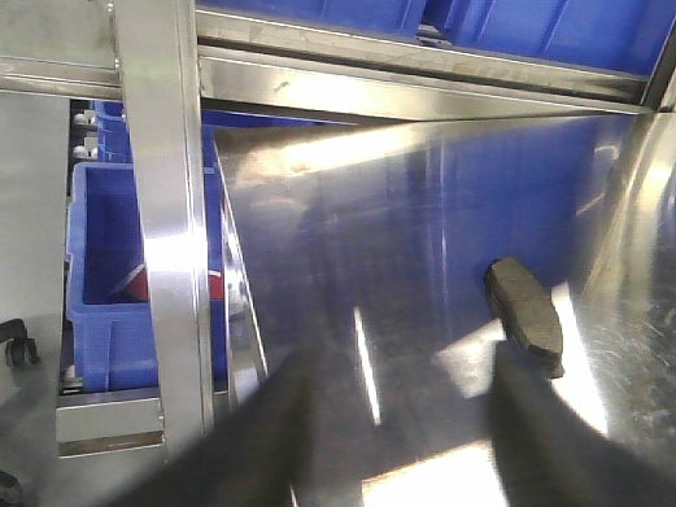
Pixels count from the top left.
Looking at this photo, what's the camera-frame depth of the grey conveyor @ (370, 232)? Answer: Its depth is about 52.4 centimeters.
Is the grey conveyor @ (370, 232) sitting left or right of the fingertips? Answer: Left, that's it.
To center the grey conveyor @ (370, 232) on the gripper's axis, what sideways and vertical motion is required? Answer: It's 1.7 centimeters to the left and 12.9 centimeters down in the gripper's frame.
